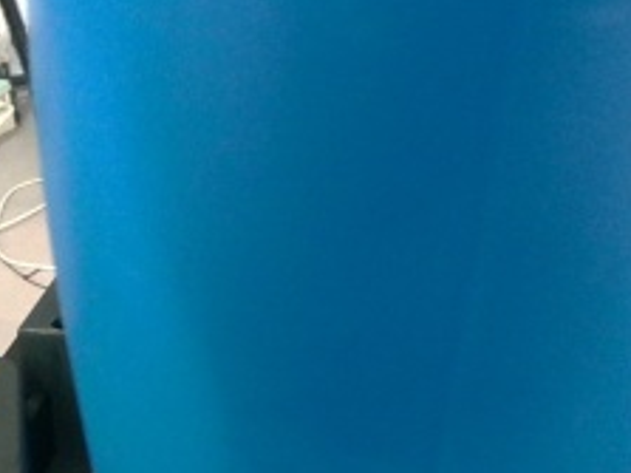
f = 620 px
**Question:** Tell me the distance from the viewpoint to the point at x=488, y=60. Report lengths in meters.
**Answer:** Estimated at 0.041 m.

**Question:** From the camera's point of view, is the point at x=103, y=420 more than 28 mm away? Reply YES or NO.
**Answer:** YES

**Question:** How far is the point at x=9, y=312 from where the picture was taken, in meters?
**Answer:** The camera is 1.422 m from the point at x=9, y=312.

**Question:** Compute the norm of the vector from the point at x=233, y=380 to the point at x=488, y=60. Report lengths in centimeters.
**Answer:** Estimated: 3.2 cm.

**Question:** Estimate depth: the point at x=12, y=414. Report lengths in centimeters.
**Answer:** That's 7.1 cm.

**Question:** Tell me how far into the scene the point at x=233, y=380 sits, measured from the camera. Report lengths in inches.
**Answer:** It's about 2.1 in away.

